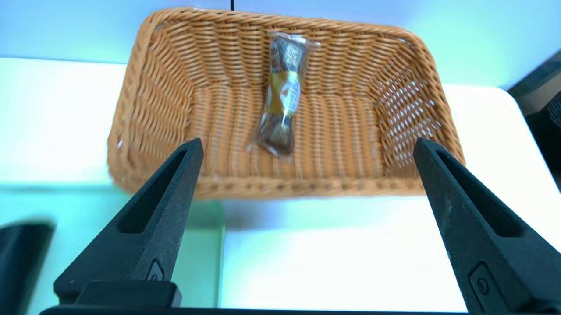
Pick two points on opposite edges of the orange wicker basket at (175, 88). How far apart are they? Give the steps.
Real size ≈ 29.1 cm
Opposite edges: (119, 98), (452, 120)
Size in pixels = √((452 - 119)² + (120 - 98)²) = 334 px
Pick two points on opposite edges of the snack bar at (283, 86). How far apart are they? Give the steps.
Real size ≈ 12.8 cm
Opposite edges: (268, 151), (296, 34)
Size in pixels = √((296 - 268)² + (151 - 34)²) = 120 px
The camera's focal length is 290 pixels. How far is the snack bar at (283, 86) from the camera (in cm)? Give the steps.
Depth = focal length · real size / size in pixels = 290 · 12.8 / 120 = 30.9 cm
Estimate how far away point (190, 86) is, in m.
0.334
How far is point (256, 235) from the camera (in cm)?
28.3
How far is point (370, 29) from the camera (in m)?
0.305
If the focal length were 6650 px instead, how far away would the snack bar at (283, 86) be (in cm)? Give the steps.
Depth = focal length · real size / size in pixels = 6650 · 12.8 / 120 = 709.3 cm
